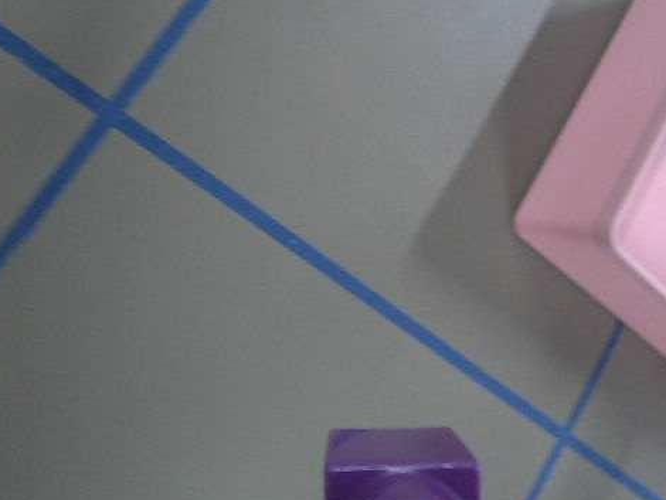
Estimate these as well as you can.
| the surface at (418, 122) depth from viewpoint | 433mm. |
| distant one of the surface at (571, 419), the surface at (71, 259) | The surface at (571, 419). |
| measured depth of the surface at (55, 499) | 361mm. |
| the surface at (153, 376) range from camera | 376mm. |
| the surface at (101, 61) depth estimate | 352mm. |
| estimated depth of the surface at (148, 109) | 364mm. |
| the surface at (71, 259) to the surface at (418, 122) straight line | 229mm. |
